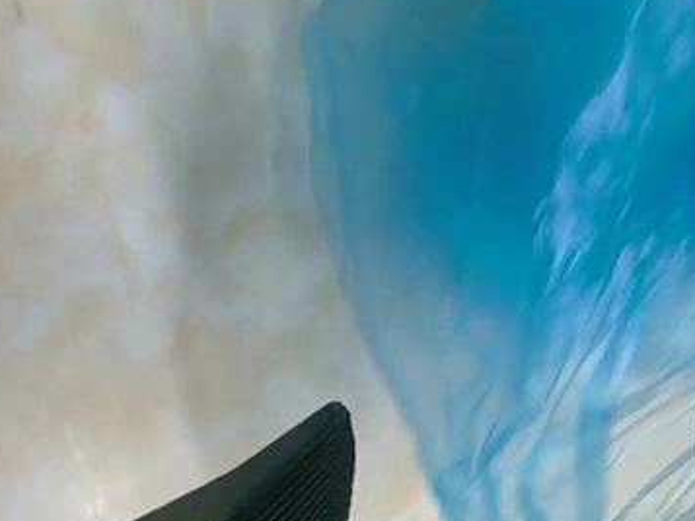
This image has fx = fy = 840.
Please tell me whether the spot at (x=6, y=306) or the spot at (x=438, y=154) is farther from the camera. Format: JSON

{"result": "spot at (x=438, y=154)"}

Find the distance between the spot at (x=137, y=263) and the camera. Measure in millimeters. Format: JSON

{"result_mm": 242}

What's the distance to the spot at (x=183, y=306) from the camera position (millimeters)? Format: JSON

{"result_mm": 248}

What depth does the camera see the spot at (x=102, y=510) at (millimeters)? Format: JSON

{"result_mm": 244}

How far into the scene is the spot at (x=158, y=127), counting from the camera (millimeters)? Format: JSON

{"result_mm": 242}

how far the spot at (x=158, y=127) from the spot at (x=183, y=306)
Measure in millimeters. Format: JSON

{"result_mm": 49}

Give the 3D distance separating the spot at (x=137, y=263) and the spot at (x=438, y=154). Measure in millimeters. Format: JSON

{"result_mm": 97}

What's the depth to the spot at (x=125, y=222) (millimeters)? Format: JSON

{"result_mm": 241}

